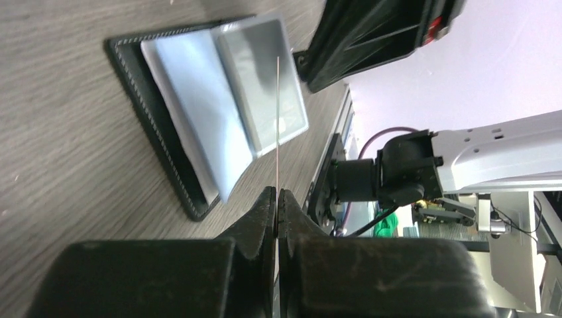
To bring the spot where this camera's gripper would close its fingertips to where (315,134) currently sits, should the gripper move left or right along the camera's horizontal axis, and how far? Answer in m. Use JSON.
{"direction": "right", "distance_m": 0.052}

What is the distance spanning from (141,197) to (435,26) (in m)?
0.208

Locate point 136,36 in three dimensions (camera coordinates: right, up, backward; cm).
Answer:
(-7.2, 6.2, -14.2)

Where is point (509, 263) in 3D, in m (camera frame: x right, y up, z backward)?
(0.657, -0.295, -0.814)

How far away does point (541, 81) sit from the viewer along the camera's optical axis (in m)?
0.537

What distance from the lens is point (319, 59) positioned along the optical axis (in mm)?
187

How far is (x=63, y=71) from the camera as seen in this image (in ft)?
0.363

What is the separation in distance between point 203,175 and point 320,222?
0.224 m

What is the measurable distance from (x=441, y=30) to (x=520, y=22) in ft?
1.535

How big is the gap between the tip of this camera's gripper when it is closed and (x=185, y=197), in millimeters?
52

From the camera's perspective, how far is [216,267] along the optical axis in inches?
1.27

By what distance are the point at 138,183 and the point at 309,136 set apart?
0.268m

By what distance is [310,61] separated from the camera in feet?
0.634

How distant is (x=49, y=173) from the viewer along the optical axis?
10.3 centimetres

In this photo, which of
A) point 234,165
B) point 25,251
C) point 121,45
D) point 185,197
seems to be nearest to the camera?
point 25,251

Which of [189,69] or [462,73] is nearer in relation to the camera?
[189,69]

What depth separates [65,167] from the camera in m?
0.108

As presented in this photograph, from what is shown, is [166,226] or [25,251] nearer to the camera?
[25,251]

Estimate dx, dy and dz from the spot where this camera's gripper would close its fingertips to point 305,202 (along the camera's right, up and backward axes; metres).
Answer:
(0.032, -0.032, -0.194)

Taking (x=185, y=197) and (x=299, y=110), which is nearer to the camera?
(x=185, y=197)

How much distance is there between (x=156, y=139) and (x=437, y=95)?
0.626 meters

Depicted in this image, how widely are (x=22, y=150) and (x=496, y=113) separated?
0.737 metres

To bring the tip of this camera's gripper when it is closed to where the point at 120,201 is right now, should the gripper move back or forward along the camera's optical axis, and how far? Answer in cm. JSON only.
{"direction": "back", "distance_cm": 2.2}

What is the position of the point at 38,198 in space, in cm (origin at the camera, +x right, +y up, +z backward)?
(-8.5, -1.3, -9.9)

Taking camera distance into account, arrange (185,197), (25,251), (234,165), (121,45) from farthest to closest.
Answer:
(234,165), (185,197), (121,45), (25,251)

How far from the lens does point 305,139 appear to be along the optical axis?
36.4cm

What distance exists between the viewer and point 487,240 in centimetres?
88.9
